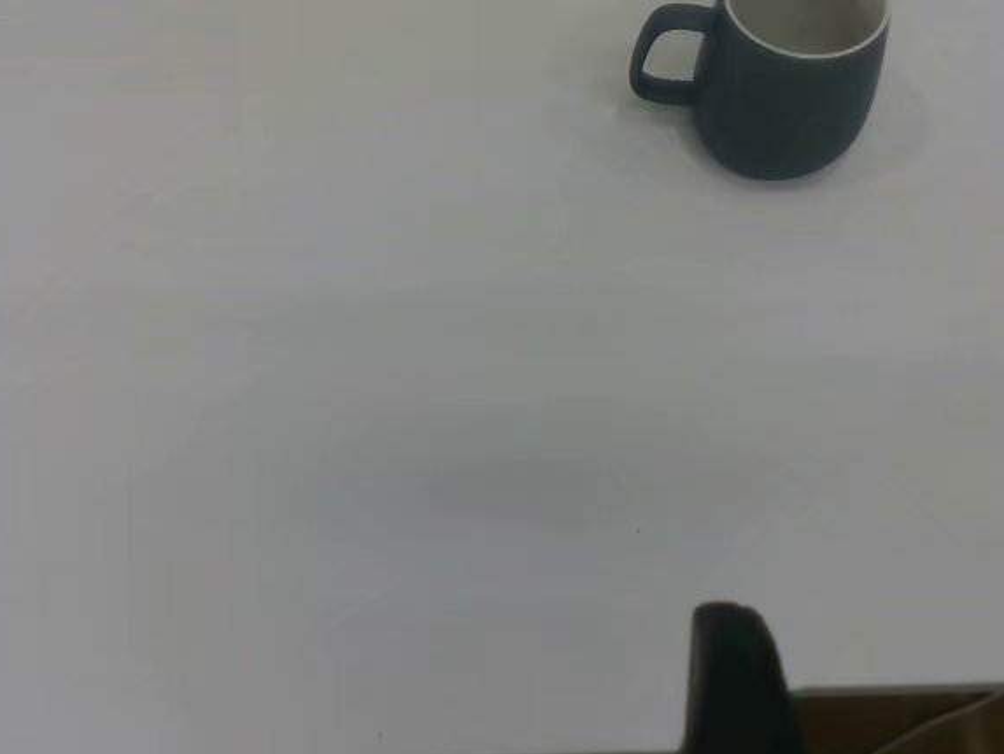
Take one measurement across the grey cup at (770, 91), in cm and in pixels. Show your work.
Real span ≈ 12.4 cm
Edges: (633, 91), (875, 91)
Span in the image = 875 - 633 = 242 px
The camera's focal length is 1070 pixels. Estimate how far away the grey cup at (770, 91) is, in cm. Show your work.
Distance from the camera = focal length · real span / span in the image = 1070 · 12.4 / 242 = 54.8 cm
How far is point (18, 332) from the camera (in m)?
0.536
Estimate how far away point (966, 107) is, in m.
0.612
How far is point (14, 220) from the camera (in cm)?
56.6
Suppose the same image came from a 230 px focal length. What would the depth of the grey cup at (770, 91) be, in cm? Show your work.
Distance from the camera = focal length · real span / span in the image = 230 · 12.4 / 242 = 11.8 cm
